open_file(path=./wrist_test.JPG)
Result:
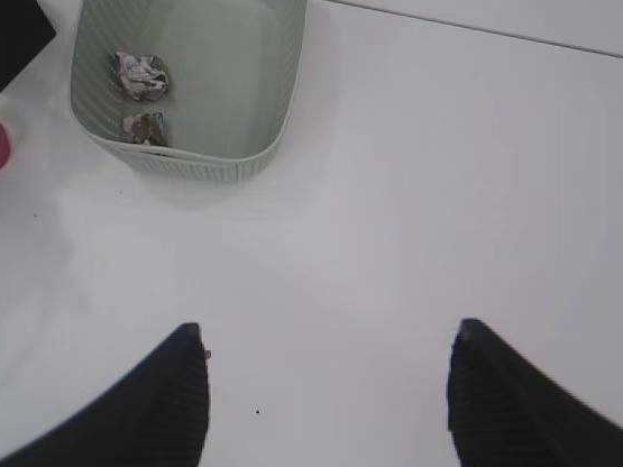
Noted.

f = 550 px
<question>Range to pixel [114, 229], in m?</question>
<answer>0.454 m.</answer>
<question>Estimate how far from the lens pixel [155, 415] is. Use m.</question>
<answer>0.087 m.</answer>
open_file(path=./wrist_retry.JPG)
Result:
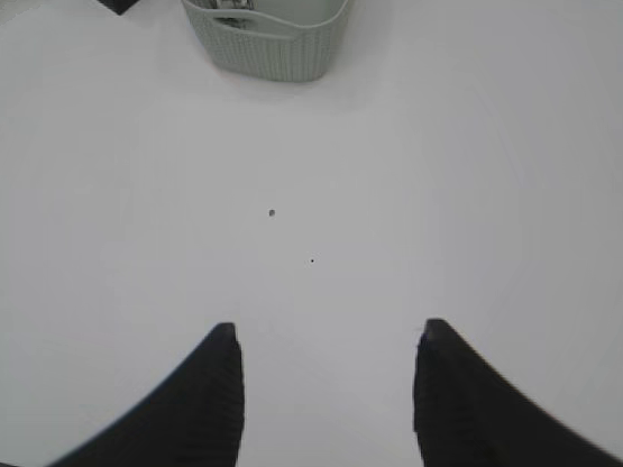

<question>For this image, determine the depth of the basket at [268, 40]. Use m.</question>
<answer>0.479 m.</answer>
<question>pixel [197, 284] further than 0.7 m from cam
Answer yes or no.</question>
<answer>No.</answer>
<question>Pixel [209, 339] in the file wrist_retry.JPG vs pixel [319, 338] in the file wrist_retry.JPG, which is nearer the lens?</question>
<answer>Pixel [209, 339] in the file wrist_retry.JPG.</answer>
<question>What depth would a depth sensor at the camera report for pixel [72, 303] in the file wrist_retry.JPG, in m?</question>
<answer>0.457 m.</answer>
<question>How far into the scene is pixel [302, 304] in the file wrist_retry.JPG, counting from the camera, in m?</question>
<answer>0.456 m.</answer>
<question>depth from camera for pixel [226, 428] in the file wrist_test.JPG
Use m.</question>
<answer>0.429 m.</answer>
